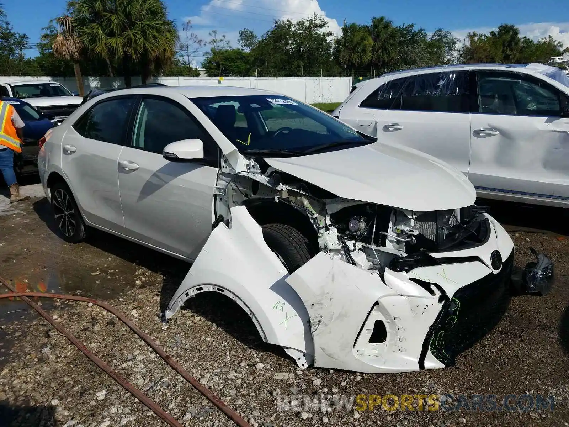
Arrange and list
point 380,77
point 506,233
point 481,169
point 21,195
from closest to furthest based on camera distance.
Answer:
point 506,233 → point 481,169 → point 380,77 → point 21,195

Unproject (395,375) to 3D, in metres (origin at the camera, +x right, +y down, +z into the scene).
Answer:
(0.66, 0.96, 2.89)

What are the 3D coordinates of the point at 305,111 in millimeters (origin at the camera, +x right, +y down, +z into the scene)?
(192, -920, 4406)

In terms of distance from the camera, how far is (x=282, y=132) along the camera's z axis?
388 centimetres

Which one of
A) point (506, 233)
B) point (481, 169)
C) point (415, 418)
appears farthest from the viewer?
point (481, 169)

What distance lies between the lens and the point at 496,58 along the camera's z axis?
144ft

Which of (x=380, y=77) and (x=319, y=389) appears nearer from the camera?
(x=319, y=389)

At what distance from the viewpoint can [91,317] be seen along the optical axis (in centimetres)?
377

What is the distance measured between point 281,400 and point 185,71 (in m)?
44.5

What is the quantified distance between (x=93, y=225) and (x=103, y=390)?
2315 mm

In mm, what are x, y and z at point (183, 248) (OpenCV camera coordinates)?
(-799, 274, 3838)

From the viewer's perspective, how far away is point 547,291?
3.56 m

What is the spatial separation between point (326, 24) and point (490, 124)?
47311 mm

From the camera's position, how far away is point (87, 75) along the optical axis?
2786cm

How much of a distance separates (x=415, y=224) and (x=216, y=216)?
141 centimetres

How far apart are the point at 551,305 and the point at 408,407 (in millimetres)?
1733

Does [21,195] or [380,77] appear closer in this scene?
[380,77]

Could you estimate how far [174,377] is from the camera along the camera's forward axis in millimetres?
2967

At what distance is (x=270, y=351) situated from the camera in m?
3.19

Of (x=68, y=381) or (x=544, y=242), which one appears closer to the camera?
(x=68, y=381)

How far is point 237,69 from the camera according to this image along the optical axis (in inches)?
2093

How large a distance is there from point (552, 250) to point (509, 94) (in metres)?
1.71

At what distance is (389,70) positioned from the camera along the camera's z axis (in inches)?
1818
